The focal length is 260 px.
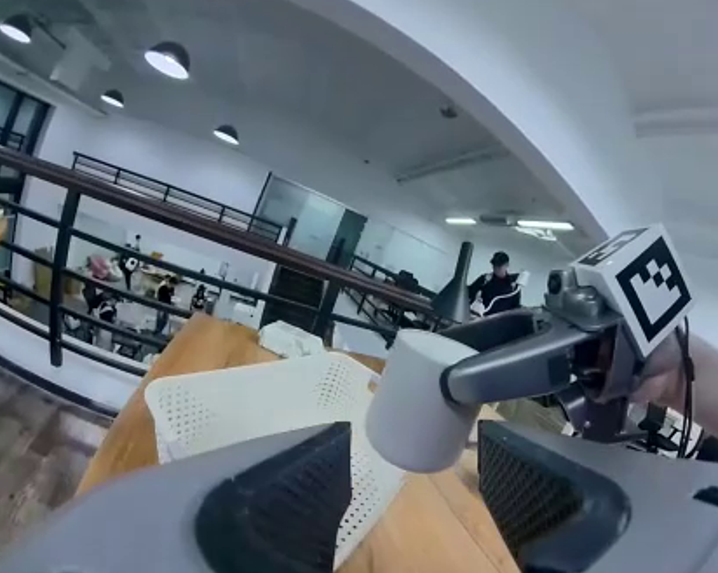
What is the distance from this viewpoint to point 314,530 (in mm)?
66

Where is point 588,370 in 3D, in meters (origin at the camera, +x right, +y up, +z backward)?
(0.145, -0.054, -0.124)

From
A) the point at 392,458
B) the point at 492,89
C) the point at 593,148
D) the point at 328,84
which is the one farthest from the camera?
the point at 328,84

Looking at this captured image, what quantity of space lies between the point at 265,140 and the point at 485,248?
547.9cm

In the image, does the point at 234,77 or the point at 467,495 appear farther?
the point at 234,77

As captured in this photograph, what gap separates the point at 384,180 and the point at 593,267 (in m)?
6.342

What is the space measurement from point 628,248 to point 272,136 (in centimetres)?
616.4

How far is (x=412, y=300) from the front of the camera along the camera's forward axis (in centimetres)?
131.8

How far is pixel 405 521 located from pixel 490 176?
5014 millimetres

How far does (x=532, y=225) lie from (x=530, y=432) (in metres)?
5.233

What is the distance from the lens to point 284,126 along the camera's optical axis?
16.269ft

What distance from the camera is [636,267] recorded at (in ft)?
0.346

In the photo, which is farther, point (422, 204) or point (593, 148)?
point (422, 204)

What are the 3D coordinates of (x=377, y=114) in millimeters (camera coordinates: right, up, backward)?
(208, 2807, -3861)

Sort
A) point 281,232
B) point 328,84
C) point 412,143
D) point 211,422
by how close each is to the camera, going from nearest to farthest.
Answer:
point 211,422
point 328,84
point 412,143
point 281,232

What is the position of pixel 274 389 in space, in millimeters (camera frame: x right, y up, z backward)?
(-136, -159, -398)

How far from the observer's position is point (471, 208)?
566.7 cm

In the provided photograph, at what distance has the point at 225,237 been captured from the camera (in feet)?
3.352

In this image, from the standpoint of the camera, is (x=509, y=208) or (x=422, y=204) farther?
(x=422, y=204)

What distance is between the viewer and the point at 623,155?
160.6 cm

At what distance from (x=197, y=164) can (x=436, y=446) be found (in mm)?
6655

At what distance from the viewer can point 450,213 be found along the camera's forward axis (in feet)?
19.355

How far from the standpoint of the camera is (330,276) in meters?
1.175
